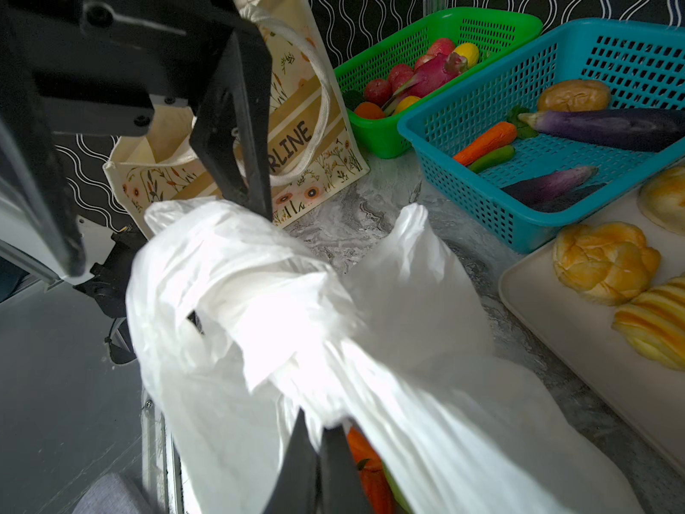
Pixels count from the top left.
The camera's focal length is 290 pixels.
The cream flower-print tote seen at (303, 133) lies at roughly 441mm from the camera.
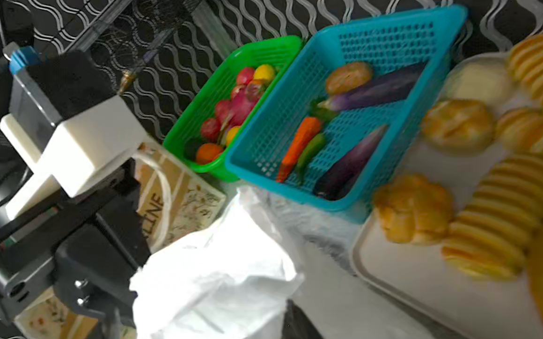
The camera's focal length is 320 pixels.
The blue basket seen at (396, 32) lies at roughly 578mm from the camera.
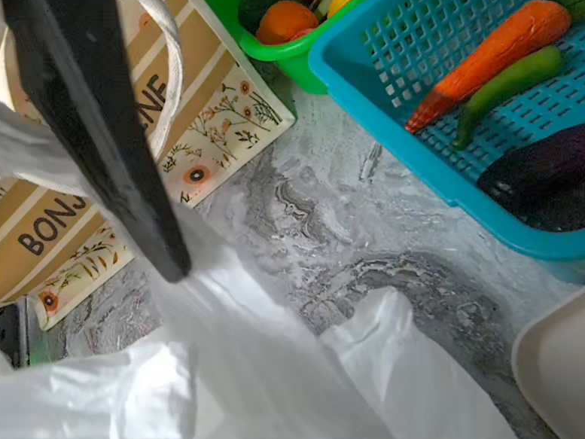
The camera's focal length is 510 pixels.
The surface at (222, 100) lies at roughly 514mm from the camera.
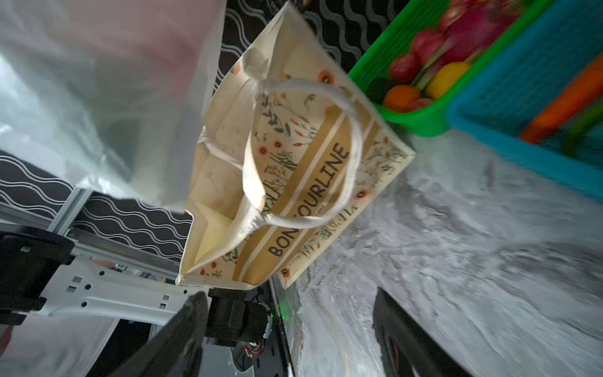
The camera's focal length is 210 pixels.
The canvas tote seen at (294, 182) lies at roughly 333mm from the camera.
